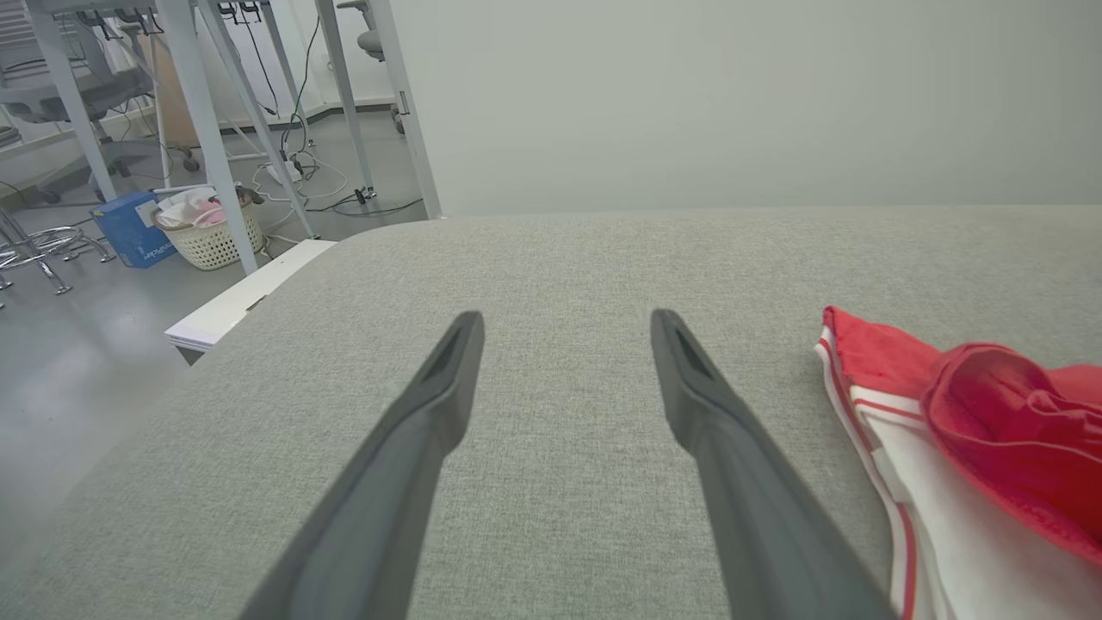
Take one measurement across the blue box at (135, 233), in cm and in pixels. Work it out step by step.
Actual span: about 22.9 cm
Endpoints: (119, 197), (150, 265)
Apparent span = sqrt((150 - 119)^2 + (265 - 197)^2) = 75 px
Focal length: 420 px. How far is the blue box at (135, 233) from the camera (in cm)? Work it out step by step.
Distance = focal length * actual span / apparent span = 420 * 22.9 / 75 = 128.2 cm
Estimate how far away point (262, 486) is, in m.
0.221
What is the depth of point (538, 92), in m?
0.618
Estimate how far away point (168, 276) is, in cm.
130.2
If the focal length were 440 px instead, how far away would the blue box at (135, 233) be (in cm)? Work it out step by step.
Distance = focal length * actual span / apparent span = 440 * 22.9 / 75 = 134.3 cm
